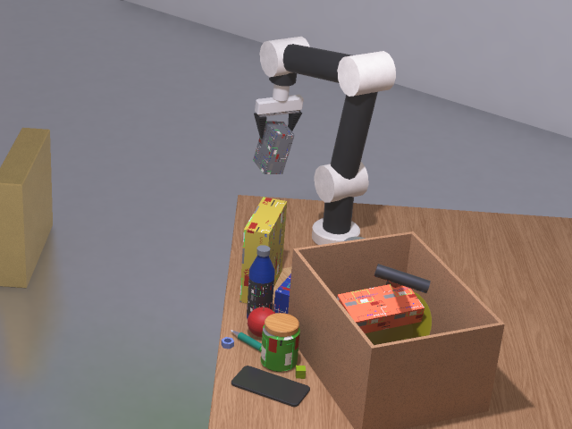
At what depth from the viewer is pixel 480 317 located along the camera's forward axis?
2.433m

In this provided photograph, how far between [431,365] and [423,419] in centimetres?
13.5

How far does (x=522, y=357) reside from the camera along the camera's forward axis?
2.655m

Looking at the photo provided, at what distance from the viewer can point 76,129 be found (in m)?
5.301

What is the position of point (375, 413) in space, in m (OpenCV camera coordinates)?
(0.180, 0.399, 2.340)

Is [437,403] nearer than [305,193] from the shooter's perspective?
Yes

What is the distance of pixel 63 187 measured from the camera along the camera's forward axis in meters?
4.788

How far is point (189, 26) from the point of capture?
664.4cm

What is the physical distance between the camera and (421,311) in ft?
8.121

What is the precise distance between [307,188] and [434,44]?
1353 millimetres

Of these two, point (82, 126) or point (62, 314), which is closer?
point (62, 314)

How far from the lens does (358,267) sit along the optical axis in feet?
8.734

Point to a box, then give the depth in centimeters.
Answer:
(264, 234), 267.7 centimeters

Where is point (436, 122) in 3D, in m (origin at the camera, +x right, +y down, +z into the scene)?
(0.730, -0.444, 5.647)

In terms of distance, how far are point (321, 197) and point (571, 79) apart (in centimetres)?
284.7

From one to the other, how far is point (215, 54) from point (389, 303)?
397.9cm

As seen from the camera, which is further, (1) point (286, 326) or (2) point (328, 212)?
(2) point (328, 212)

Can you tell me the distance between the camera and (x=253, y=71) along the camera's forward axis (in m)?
6.093
